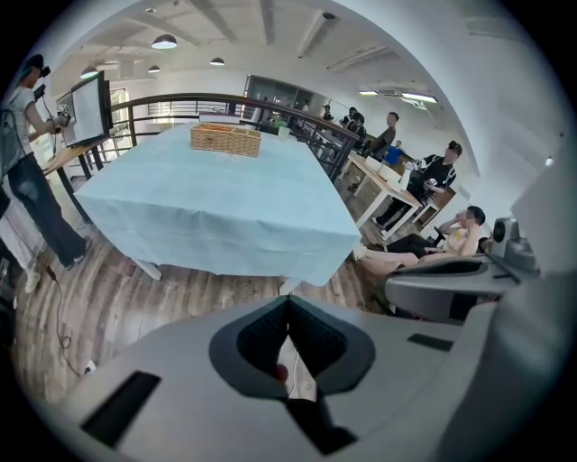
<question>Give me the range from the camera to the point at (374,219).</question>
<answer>2.19 m</answer>
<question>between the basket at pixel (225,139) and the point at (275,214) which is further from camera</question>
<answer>the basket at pixel (225,139)</answer>
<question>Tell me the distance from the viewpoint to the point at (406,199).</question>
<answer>1.22 m</answer>
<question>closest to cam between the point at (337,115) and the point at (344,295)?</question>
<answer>the point at (344,295)</answer>
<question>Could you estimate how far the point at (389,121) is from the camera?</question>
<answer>1.54 m</answer>
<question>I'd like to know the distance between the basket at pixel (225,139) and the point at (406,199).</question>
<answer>1.73 m</answer>
